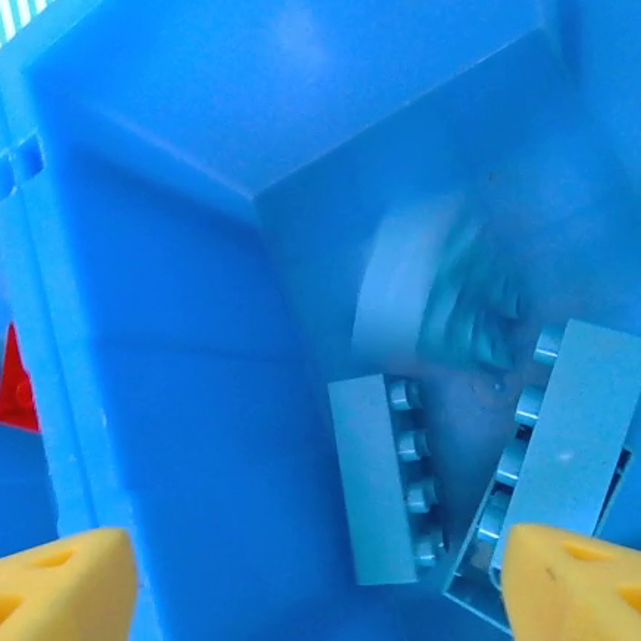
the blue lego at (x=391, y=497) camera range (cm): 17.9
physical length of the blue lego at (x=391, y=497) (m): 0.064
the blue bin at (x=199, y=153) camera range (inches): 8.0
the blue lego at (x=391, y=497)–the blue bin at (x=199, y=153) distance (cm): 13.3
